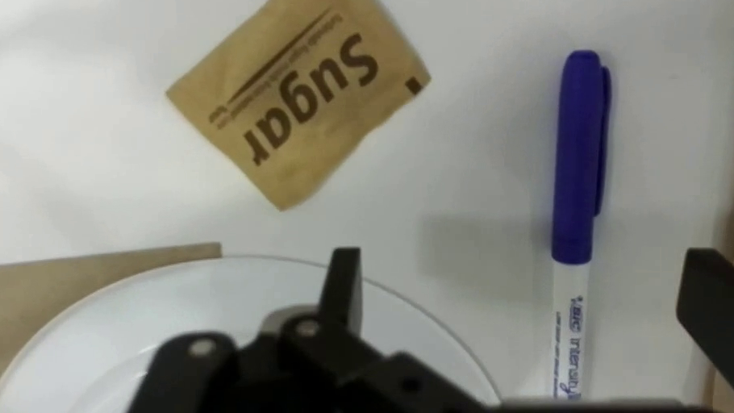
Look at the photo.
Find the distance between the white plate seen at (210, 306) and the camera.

The distance from the camera to the white plate seen at (210, 306) is 7.7in.

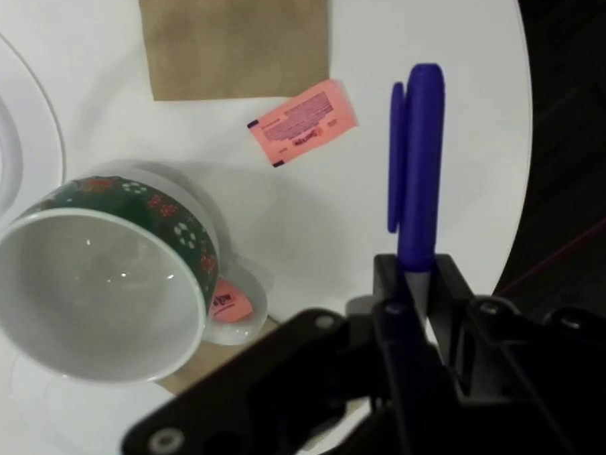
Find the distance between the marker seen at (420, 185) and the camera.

The distance from the camera to the marker seen at (420, 185) is 5.7in.

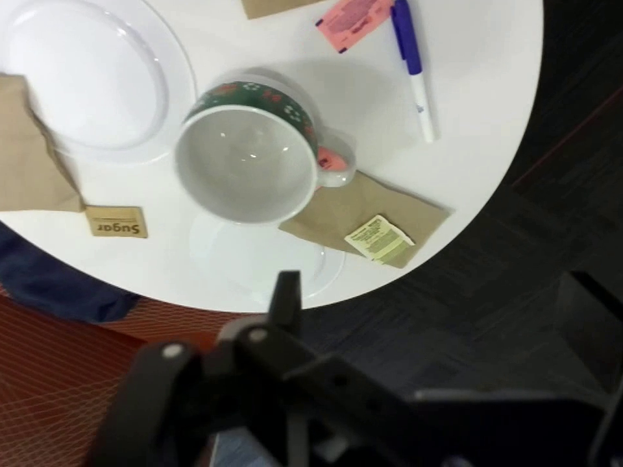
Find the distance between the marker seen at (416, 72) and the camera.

The distance from the camera to the marker seen at (416, 72) is 16.2in.

